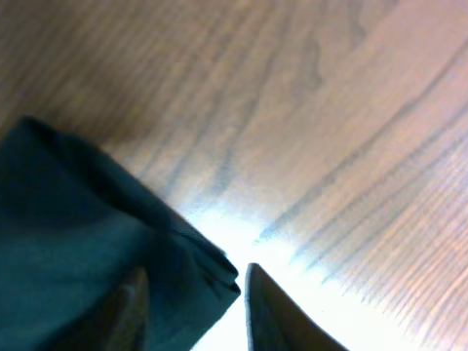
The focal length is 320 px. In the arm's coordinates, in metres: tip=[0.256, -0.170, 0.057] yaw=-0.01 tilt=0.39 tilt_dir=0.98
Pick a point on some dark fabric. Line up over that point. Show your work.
Dark fabric: at (53, 224)
Spot straight below the gripper: (164, 228)
Error right in the image ≈ -0.053 m
Error up in the image ≈ 0.004 m
Image right, in the arm's axes = (cos(yaw), sin(yaw)) = (cos(-0.01), sin(-0.01)) = (1.000, -0.010)
Image up, in the arm's axes = (-sin(yaw), cos(yaw)) = (0.010, 1.000)
Move = error right × image right + error up × image up = -0.053 × (1.000, -0.010) + 0.004 × (0.010, 1.000) = (-0.053, 0.005) m
Target = tip + move = (0.256, -0.170) + (-0.053, 0.005) = (0.203, -0.165) m
Length of the move = √((-0.053)² + 0.005²) = 0.053 m
Already lined up (within 0.02 m)? 0.053 ≥ 0.02, so no
